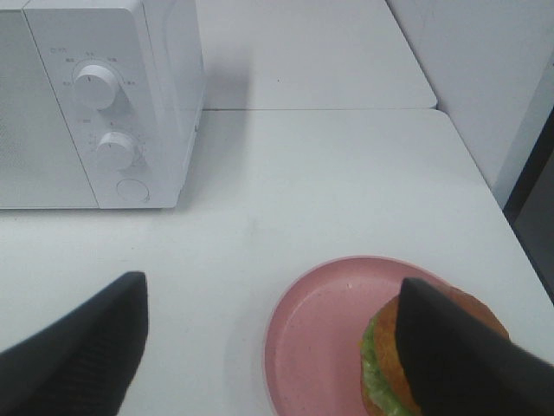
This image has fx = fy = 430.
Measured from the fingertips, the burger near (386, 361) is 8.5 inches away.
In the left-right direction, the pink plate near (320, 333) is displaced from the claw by 1.8 inches right.
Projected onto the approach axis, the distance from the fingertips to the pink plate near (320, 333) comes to 9.3 inches.
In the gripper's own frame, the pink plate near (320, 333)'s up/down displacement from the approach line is 7.9 inches down.
